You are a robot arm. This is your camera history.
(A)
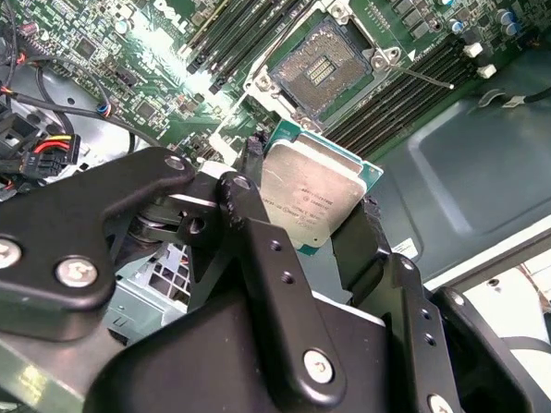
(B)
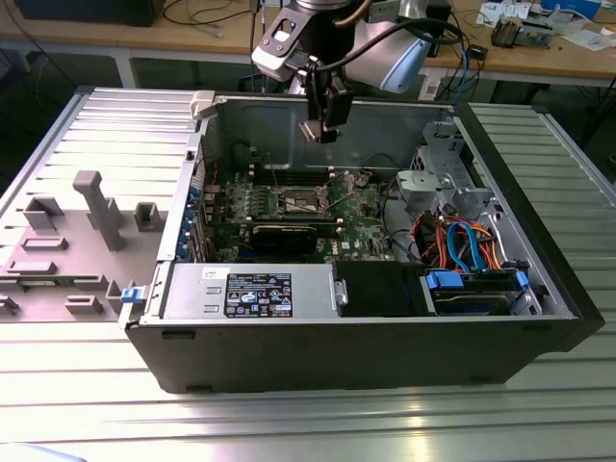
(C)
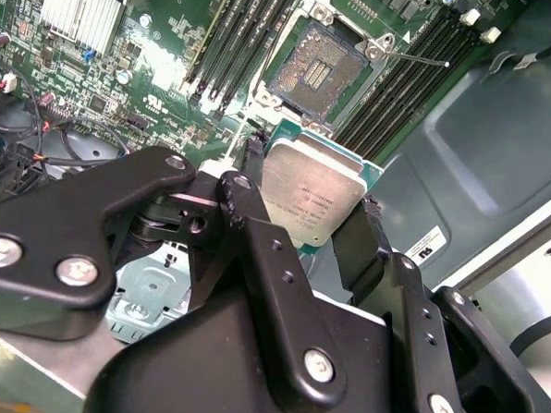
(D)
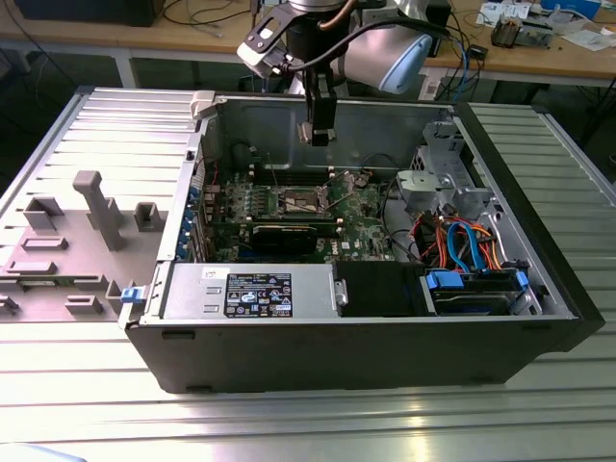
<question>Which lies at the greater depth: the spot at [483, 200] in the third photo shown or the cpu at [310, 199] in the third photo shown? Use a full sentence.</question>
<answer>Comparing the cpu at [310, 199] in the third photo shown and the spot at [483, 200] in the third photo shown, the more distant object is the spot at [483, 200] in the third photo shown.</answer>
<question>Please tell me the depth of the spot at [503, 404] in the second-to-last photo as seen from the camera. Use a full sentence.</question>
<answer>The spot at [503, 404] in the second-to-last photo is at a depth of 9 centimeters.</answer>
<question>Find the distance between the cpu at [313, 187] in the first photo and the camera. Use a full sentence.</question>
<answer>The cpu at [313, 187] in the first photo is at a depth of 14 centimeters.</answer>
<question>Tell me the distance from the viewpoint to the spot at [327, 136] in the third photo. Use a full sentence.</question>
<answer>The spot at [327, 136] in the third photo appears at a camera distance of 30 centimeters.</answer>
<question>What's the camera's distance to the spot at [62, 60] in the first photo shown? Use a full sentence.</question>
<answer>The depth at the spot at [62, 60] in the first photo shown is 26 centimeters.</answer>
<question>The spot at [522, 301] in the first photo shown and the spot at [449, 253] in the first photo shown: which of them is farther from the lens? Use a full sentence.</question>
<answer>Between the spot at [522, 301] in the first photo shown and the spot at [449, 253] in the first photo shown, the one lying at greater depth is the spot at [522, 301] in the first photo shown.</answer>
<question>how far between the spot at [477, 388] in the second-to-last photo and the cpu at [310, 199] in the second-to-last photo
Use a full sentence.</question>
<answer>The 3D distance between the spot at [477, 388] in the second-to-last photo and the cpu at [310, 199] in the second-to-last photo comes to 9 centimeters.</answer>
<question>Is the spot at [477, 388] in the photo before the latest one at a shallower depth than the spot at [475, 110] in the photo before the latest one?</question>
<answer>yes</answer>
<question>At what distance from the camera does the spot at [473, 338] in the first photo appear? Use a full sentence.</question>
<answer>From the lens, the spot at [473, 338] in the first photo is about 10 centimeters away.</answer>
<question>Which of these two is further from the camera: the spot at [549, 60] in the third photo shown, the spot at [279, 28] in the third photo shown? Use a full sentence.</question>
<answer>Between the spot at [549, 60] in the third photo shown and the spot at [279, 28] in the third photo shown, the more distant from the lens is the spot at [279, 28] in the third photo shown.</answer>
